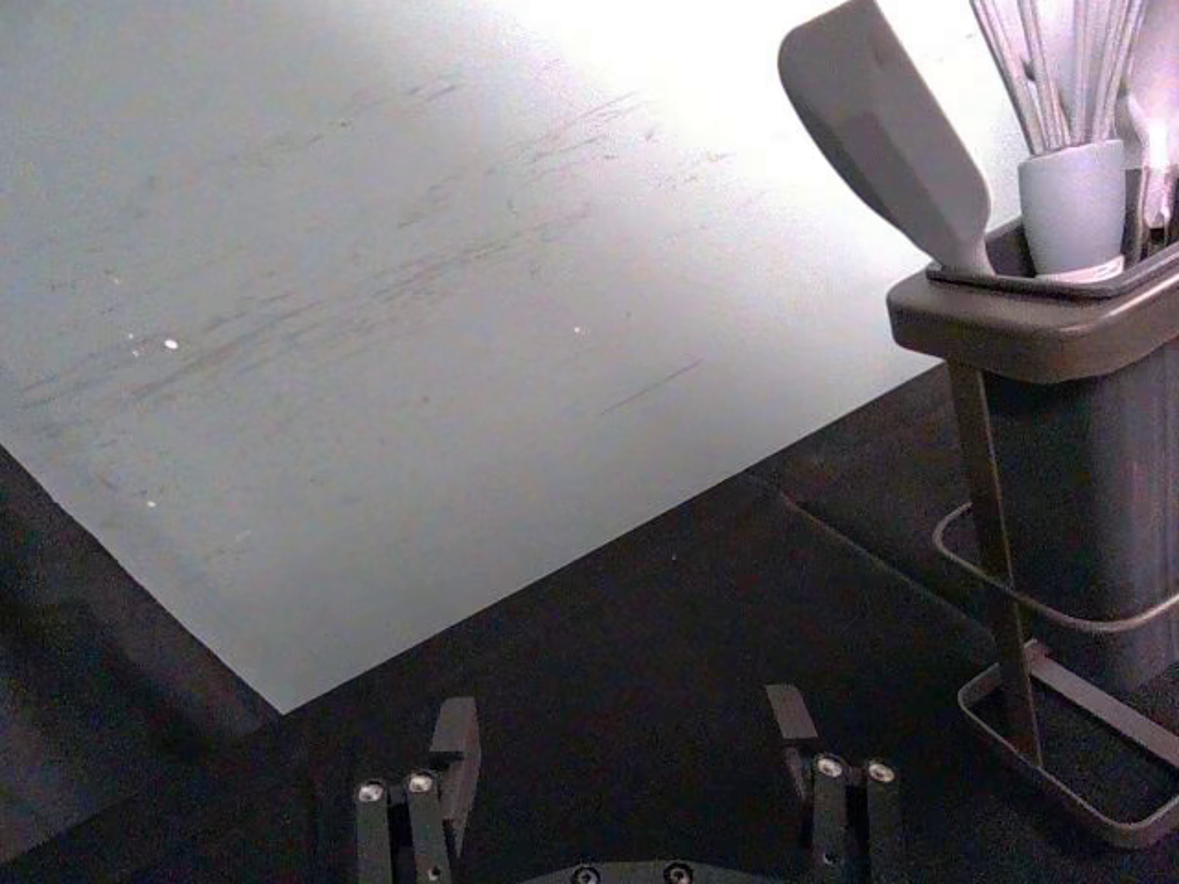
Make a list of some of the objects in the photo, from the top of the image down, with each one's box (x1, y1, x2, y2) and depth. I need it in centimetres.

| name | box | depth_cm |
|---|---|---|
| gray spatula | [779, 0, 993, 274] | 20.2 |
| whisk | [971, 0, 1146, 155] | 21.9 |

